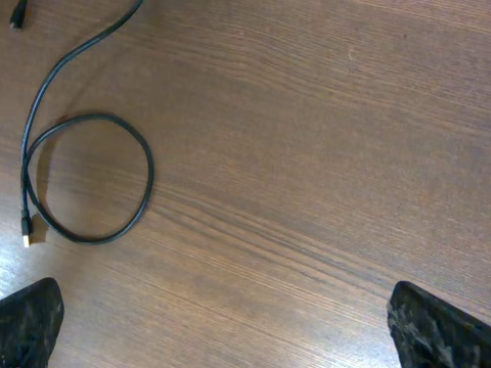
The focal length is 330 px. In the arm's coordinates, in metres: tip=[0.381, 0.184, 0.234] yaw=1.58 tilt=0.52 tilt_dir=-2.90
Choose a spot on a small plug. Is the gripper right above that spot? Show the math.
Small plug: at (17, 16)
Where the gripper would land: (258, 237)
Offset right in the picture ≈ -0.275 m
Offset up in the picture ≈ 0.249 m
Picture right, in the arm's axes = (cos(yaw), sin(yaw)) = (cos(1.58), sin(1.58)) = (-0.009, 1.000)
Picture up, in the arm's axes = (-sin(yaw), cos(yaw)) = (-1.000, -0.009)
Move = offset right × picture right + offset up × picture up = -0.275 × (-0.009, 1.000) + 0.249 × (-1.000, -0.009) = (-0.247, -0.277) m
Target = tip + move = (0.381, 0.184) + (-0.247, -0.277) = (0.134, -0.093) m
Length of the move = √((-0.247)² + (-0.277)²) = 0.371 m
Lined up (within 0.02 m)? 0.371 ≥ 0.02, so no
